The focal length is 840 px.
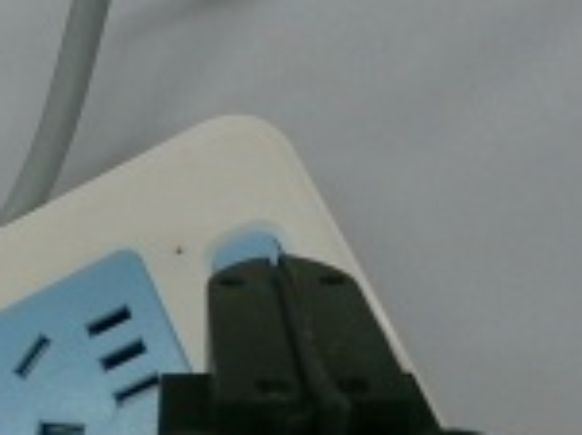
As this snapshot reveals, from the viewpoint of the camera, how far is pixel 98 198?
0.479 ft

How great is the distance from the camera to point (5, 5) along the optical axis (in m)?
0.20

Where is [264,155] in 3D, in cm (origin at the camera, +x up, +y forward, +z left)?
(1.0, 14.6, 0.5)

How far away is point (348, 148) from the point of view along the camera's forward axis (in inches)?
6.87

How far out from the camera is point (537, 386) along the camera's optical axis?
0.15 metres

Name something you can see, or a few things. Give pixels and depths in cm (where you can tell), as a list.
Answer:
- grey cord (67, 113)
- blue socket panel (79, 375): 13.5 cm
- small blue button (244, 255)
- power strip (163, 367)

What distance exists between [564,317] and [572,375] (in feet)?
0.04

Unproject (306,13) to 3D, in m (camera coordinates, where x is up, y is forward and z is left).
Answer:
(0.044, 0.187, -0.003)

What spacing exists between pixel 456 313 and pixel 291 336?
0.08 meters

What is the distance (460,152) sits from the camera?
17.1 centimetres

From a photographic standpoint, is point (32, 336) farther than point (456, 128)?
No

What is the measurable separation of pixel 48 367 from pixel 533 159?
0.10 meters

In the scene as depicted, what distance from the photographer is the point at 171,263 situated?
0.14 meters

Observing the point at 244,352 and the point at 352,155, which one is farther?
the point at 352,155

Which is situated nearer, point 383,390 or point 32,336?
point 383,390

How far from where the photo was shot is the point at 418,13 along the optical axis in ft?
0.60

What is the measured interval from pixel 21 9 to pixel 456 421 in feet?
0.45

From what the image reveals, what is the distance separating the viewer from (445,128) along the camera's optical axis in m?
0.17
